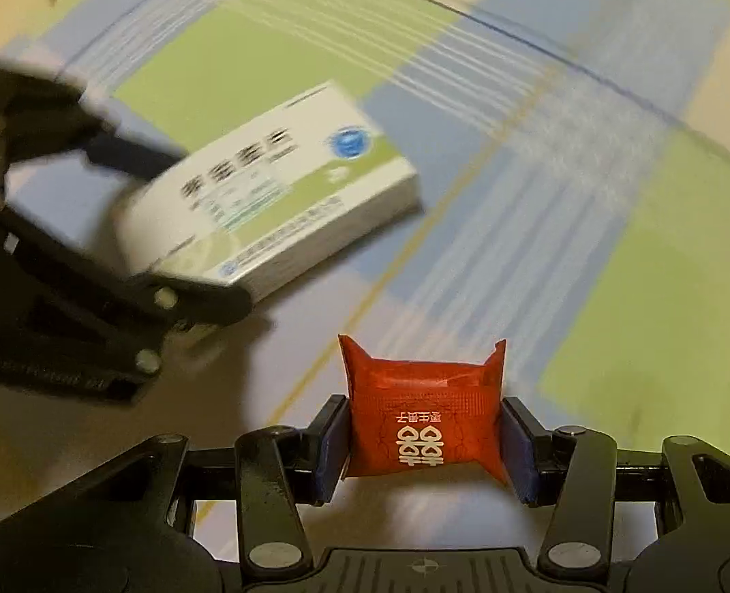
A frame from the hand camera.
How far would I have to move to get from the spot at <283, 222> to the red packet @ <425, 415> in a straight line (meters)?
0.091 meters

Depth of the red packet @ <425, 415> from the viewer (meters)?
0.133 meters

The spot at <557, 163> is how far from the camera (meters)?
0.214 meters

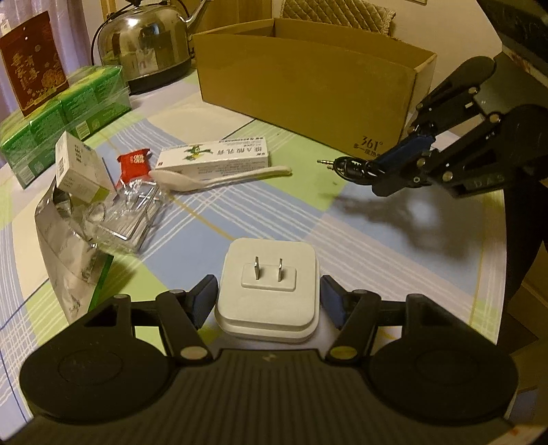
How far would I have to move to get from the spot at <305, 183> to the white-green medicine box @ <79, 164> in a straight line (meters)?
0.236 meters

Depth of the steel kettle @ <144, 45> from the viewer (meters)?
0.360 meters

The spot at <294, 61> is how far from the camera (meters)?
0.236 meters

